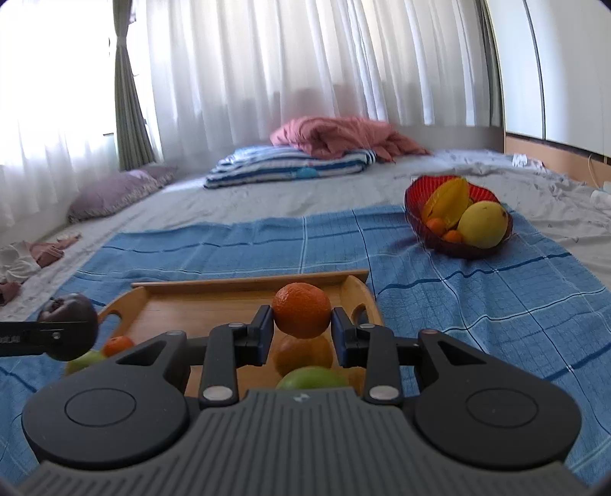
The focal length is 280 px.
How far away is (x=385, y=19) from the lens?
1.226 m

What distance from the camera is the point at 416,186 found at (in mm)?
521

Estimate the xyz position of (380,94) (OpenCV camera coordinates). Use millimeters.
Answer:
(439, -831, 1403)

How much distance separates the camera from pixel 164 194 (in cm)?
125.2

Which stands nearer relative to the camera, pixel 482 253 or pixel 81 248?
pixel 482 253

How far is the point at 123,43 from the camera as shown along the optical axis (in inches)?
46.01

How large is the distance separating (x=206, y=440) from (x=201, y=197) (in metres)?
1.119

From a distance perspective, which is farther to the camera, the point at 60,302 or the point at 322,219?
the point at 322,219

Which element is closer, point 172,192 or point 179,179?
point 172,192

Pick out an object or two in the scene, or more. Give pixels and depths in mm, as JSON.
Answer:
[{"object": "small orange tangerine", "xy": [302, 310], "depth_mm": 140}, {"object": "red bowl", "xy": [416, 202], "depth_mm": 505}, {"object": "tray", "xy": [214, 290], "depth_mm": 400}, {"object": "dark fruit", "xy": [69, 317], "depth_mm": 157}]

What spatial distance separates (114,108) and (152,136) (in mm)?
331

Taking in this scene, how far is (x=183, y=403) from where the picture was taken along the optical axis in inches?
1.97

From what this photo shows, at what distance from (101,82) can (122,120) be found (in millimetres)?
437

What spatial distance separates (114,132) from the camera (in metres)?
1.343

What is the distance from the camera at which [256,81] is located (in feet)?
4.708

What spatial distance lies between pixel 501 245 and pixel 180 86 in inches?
69.32

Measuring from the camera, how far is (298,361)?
0.745 ft

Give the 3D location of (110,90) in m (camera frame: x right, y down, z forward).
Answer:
(-1.321, -1.051, 1.422)
